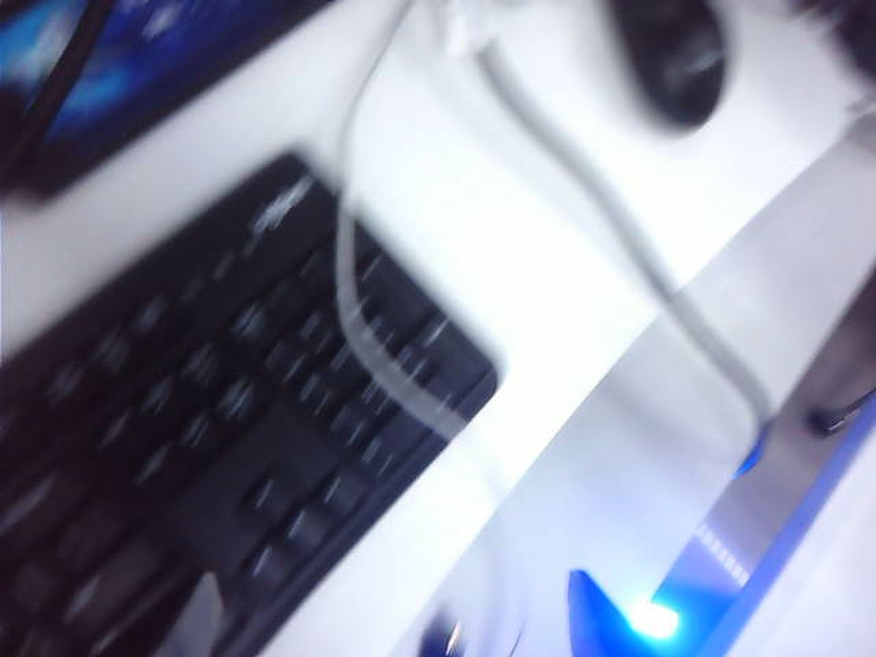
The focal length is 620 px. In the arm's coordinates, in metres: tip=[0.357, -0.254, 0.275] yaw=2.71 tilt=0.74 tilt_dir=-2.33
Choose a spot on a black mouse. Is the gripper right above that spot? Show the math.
Black mouse: pixel (674, 40)
Where the gripper would land: (308, 492)
Error right in the image: about 0.179 m
Error up in the image: about 0.240 m
Image right, in the arm's axes = (cos(yaw), sin(yaw)) = (cos(2.71), sin(2.71)) = (-0.908, 0.418)
Image up, in the arm's axes = (-sin(yaw), cos(yaw)) = (-0.418, -0.908)
Move = error right * image right + error up * image up = 0.179 * (-0.908, 0.418) + 0.240 * (-0.418, -0.908) = (-0.263, -0.143) m
Target = tip + move = (0.357, -0.254) + (-0.263, -0.143) = (0.094, -0.397) m
Length of the move = sqrt((-0.263)^2 + (-0.143)^2) = 0.299 m
Lined up (within 0.02 m)? 0.299 >= 0.02, so no
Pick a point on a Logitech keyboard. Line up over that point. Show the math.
Logitech keyboard: pixel (201, 445)
Where the gripper would land: (308, 492)
Error right in the image: about -0.042 m
Error up in the image: about 0.018 m
Image right, in the arm's axes = (cos(yaw), sin(yaw)) = (cos(2.71), sin(2.71)) = (-0.908, 0.418)
Image up, in the arm's axes = (-sin(yaw), cos(yaw)) = (-0.418, -0.908)
Move = error right * image right + error up * image up = -0.042 * (-0.908, 0.418) + 0.018 * (-0.418, -0.908) = (0.031, -0.034) m
Target = tip + move = (0.357, -0.254) + (0.031, -0.034) = (0.388, -0.288) m
Length of the move = sqrt(0.031^2 + (-0.034)^2) = 0.046 m
Lined up to begin with (within 0.02 m)? 0.046 >= 0.02, so no
